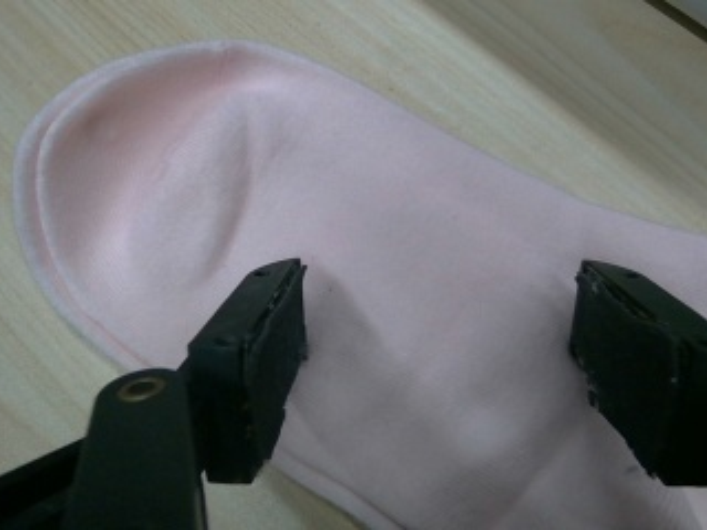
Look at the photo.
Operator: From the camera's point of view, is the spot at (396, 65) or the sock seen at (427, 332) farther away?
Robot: Probably the spot at (396, 65).
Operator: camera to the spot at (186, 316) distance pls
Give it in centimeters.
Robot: Roughly 11.9 centimeters.
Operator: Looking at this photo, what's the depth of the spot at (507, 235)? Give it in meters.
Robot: Around 0.116 meters.
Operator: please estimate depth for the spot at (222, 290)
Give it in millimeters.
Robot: It's roughly 120 millimeters from the lens.
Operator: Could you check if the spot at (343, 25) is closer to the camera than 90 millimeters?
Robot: no
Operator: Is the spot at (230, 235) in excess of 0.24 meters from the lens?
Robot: no
